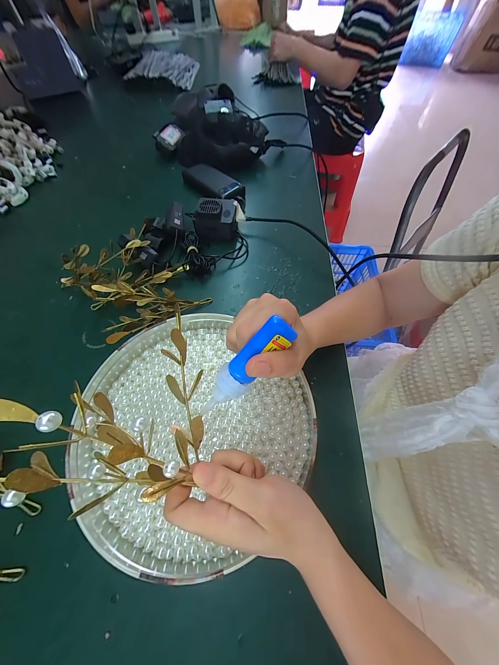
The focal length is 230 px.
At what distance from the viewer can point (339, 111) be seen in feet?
3.33

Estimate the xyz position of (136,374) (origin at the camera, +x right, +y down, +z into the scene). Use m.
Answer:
(-0.157, 0.058, 0.315)

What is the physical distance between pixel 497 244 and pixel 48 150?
3.089 feet

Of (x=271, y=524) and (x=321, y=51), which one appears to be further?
(x=321, y=51)

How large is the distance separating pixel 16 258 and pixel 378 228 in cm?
199.0

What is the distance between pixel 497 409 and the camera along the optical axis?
0.594ft

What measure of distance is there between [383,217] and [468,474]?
1.95 metres

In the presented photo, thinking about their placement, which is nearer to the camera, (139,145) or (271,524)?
(271,524)

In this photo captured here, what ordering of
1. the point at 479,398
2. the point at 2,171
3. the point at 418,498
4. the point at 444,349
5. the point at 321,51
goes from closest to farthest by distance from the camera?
1. the point at 479,398
2. the point at 444,349
3. the point at 418,498
4. the point at 2,171
5. the point at 321,51

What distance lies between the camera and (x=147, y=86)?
32.86 inches

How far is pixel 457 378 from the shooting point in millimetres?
227

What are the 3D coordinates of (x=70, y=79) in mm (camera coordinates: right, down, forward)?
(-617, -871, 779)

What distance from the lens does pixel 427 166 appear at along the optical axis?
0.63 metres

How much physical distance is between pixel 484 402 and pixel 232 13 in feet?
6.62

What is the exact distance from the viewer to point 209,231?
0.45m

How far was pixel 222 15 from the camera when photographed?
1.19 meters

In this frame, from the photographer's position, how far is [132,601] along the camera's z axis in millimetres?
222

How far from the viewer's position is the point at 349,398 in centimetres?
32.0

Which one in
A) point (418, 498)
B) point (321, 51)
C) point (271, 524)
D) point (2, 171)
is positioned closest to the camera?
point (271, 524)

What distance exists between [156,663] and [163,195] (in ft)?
2.43

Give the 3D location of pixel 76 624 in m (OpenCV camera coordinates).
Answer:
(-0.161, 0.273, 0.211)

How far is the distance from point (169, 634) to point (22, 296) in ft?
1.66

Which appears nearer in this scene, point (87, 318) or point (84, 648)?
point (84, 648)
